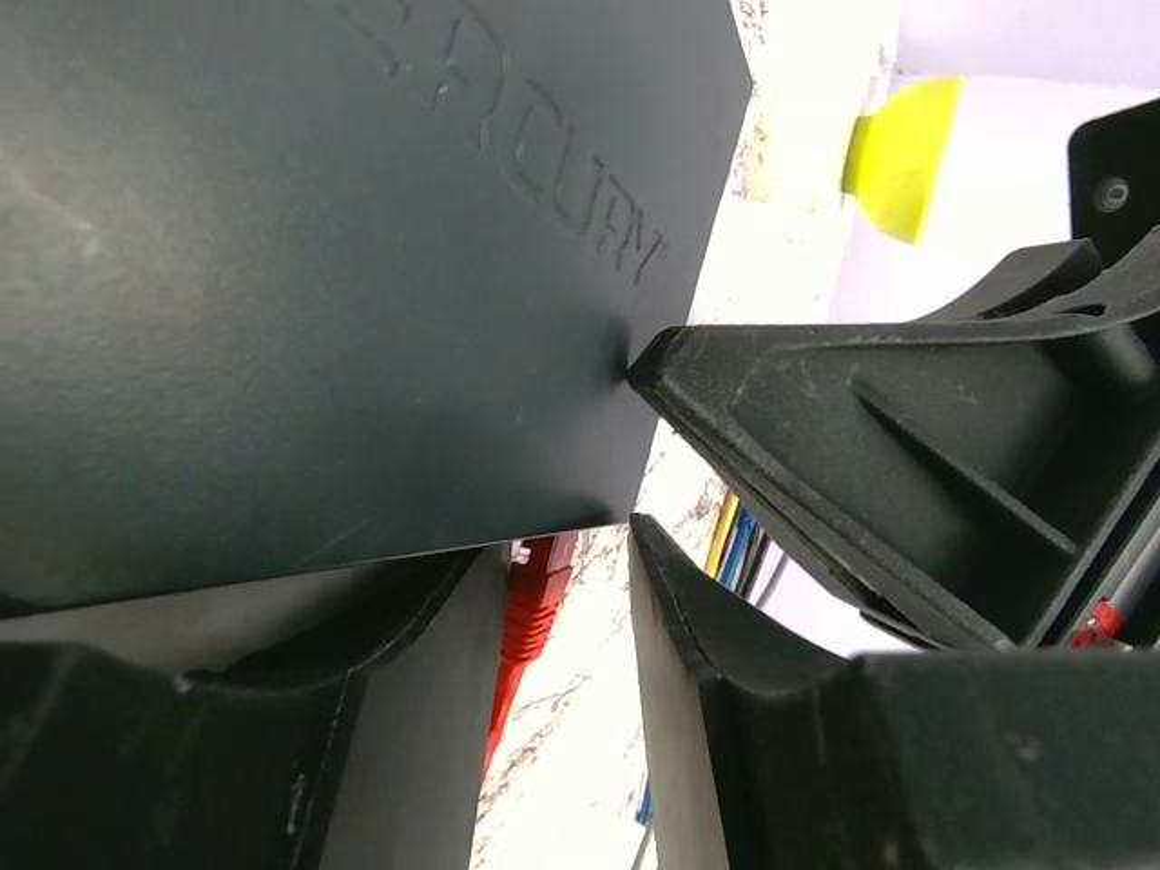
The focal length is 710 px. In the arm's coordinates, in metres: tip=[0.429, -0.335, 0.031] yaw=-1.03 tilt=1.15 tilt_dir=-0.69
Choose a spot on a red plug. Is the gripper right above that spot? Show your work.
Red plug: pixel (537, 588)
Where the gripper would land: (554, 533)
Gap right in the picture ≈ -0.011 m
Gap up in the picture ≈ -0.006 m
Picture right, in the arm's axes = (cos(yaw), sin(yaw)) = (cos(-1.03), sin(-1.03)) = (0.515, -0.857)
Picture up, in the arm's axes = (-sin(yaw), cos(yaw)) = (0.857, 0.515)
Move = gap right × picture right + gap up × picture up = -0.011 × (0.515, -0.857) + (-0.006) × (0.857, 0.515) = (-0.011, 0.006) m
New position = tip + move = (0.429, -0.335) + (-0.011, 0.006) = (0.418, -0.329) m
Distance to move = √((-0.011)² + 0.006²) = 0.013 m
Lined up (within 0.02 m)? 0.013 < 0.02, so yes
